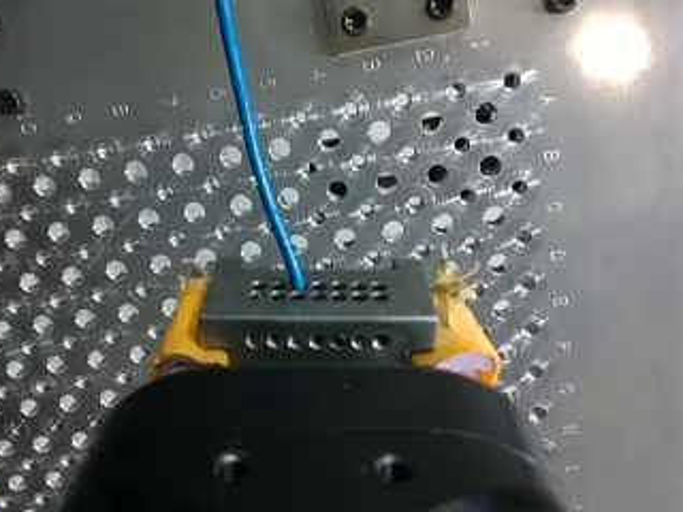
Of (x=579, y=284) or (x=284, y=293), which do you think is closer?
(x=284, y=293)

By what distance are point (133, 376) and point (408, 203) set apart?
151mm

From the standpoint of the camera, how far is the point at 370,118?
0.268 metres

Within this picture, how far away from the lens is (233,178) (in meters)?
0.269

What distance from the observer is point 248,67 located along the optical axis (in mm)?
262

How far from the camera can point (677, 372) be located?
0.965 feet

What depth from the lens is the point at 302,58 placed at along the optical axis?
263mm

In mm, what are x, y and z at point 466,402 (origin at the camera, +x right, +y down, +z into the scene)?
(16, 19, 84)

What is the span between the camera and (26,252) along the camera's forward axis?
28.0 centimetres

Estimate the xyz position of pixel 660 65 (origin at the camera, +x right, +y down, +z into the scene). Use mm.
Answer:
(124, -74, 258)

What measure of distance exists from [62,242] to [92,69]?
0.075 metres

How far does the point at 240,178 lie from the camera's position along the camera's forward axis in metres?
0.268

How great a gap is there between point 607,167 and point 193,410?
23.6cm

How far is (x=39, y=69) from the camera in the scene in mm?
260

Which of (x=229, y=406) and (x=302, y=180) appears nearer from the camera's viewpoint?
(x=229, y=406)

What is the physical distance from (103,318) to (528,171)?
0.198 meters

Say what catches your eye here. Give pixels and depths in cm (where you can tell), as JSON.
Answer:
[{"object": "bolted metal plate", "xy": [398, 22], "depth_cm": 25.8}, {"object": "perforated metal table", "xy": [26, 265], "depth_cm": 28.1}, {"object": "dark grey rectangular connector", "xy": [314, 306], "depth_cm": 11.7}, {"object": "thin blue cable", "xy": [255, 161]}]

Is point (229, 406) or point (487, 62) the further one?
point (487, 62)
